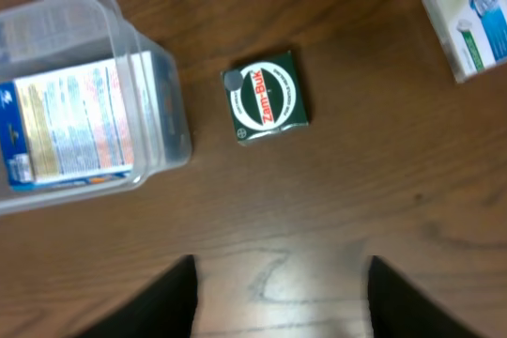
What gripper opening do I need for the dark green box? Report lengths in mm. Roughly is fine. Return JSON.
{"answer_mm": 60}

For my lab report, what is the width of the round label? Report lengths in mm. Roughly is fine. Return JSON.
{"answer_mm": 47}

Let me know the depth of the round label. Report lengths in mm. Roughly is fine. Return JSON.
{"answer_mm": 254}

